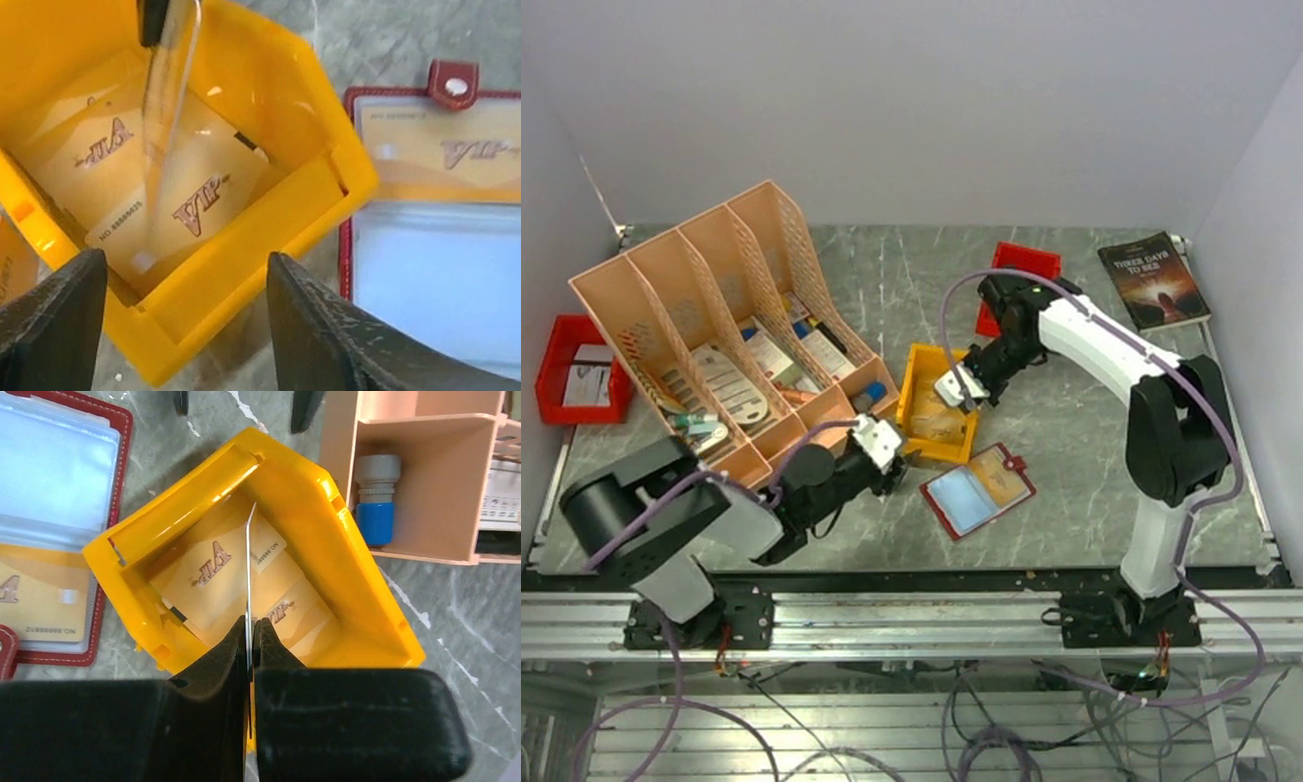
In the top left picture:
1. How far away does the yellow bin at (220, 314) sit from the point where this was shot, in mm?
Roughly 198 mm from the viewpoint.
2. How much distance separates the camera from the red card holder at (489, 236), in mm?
Maybe 236 mm.
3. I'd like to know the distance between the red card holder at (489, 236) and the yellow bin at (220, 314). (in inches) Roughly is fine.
Roughly 5 in.
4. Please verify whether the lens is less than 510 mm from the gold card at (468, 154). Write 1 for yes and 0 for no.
1
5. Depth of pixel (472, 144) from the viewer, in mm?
261 mm.
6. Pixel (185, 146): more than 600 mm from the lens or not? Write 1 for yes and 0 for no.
0
